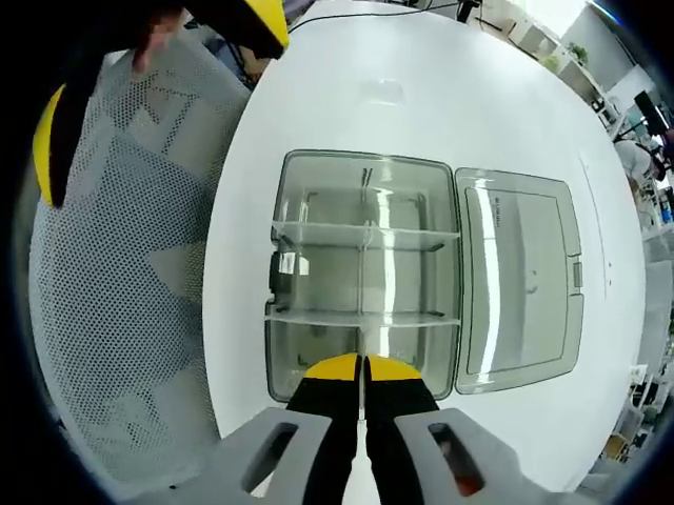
- Can you estimate how far point (314,244) is from point (209,408)? I need it in cm.
- The Euclidean distance from point (209,408) to point (314,244) measures 20.4 centimeters.
- What's the distance to point (314,244) from the camera position? I need it in cm.
- The camera sees point (314,244) at a depth of 17.2 centimeters.
- Which is closest to the camera between point (275,398) and point (249,366)?
- Of point (275,398) and point (249,366), the camera is closer to point (275,398).
- What distance is there between point (249,366) and point (504,298)? I need it in cm.
- The distance from point (249,366) to point (504,298) is 20.8 centimeters.
- How far into the scene is point (504,298), counting from the camera? I need it in cm.
- The z-distance from the camera to point (504,298) is 13.3 centimeters.
- Which is further into the scene, point (209,408) or point (225,148)?
- As for point (209,408) and point (225,148), the farther away is point (225,148).
